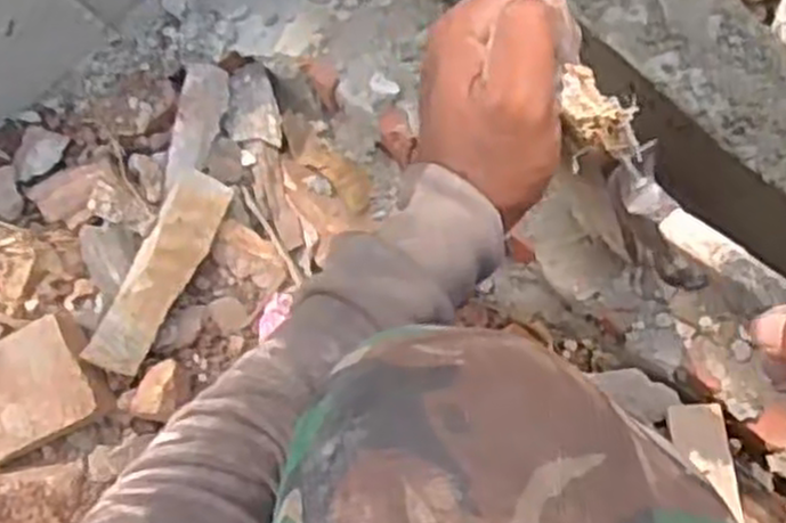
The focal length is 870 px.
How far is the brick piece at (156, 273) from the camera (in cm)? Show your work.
Endpoints: (211, 176), (105, 371)
Real size ≈ 19.0 cm
Apparent size = √((211 - 105)² + (371 - 176)²) = 222 px
Depth = focal length × real size / apparent size = 870 × 19.0 / 222 = 74.5 cm
